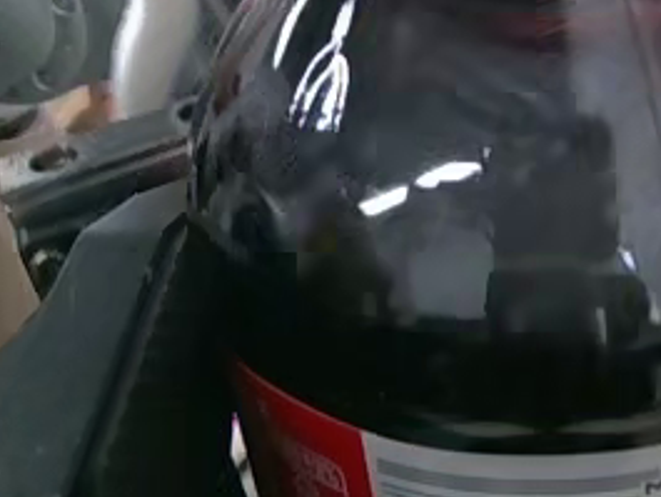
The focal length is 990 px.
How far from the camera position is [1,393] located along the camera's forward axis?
0.217 feet

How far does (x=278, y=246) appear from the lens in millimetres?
70

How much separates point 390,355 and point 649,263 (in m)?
0.018

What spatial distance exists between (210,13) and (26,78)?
0.105 metres

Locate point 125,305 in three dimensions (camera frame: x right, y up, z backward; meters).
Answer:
(-0.014, -0.004, -0.071)

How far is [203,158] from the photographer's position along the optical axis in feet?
0.260

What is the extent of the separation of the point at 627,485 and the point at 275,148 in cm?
3.3

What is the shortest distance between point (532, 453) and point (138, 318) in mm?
28

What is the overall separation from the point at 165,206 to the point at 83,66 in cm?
15.5

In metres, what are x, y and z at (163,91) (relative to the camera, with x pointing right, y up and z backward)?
(-0.024, 0.023, -0.146)

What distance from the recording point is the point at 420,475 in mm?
68

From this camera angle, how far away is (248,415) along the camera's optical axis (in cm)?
7.9

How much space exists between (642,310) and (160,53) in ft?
0.326

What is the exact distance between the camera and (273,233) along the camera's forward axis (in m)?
0.071

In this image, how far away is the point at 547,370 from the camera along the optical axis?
0.203ft

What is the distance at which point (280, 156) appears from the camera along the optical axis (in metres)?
0.071

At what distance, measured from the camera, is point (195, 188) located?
0.080m

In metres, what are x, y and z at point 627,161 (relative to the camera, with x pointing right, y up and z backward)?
(0.019, 0.006, -0.061)
